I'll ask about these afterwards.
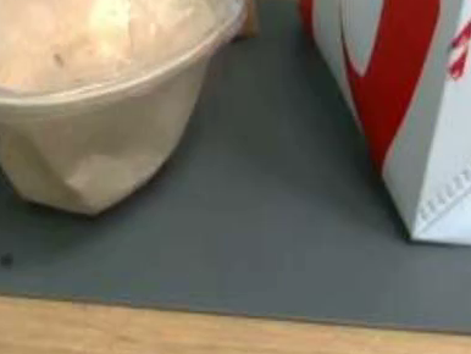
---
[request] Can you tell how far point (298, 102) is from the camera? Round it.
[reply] 16 inches
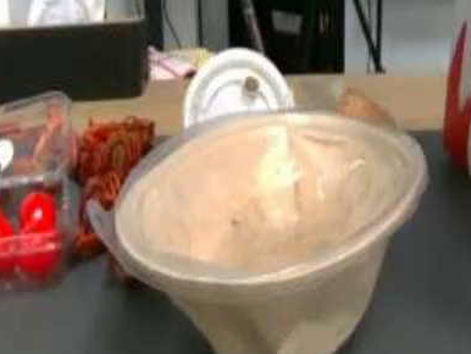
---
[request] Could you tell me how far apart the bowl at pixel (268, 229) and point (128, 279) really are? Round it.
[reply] 4 inches
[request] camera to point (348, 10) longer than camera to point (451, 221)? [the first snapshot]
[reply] yes
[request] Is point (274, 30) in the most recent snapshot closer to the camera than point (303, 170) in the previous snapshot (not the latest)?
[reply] no
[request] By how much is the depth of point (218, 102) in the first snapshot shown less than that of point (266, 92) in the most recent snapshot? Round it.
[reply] 3 inches
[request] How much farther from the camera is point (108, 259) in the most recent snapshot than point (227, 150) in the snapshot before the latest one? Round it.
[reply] 2 inches
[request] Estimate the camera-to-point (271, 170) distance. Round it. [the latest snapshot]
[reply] 16 inches
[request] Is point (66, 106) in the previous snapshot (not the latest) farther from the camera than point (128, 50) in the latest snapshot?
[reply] no
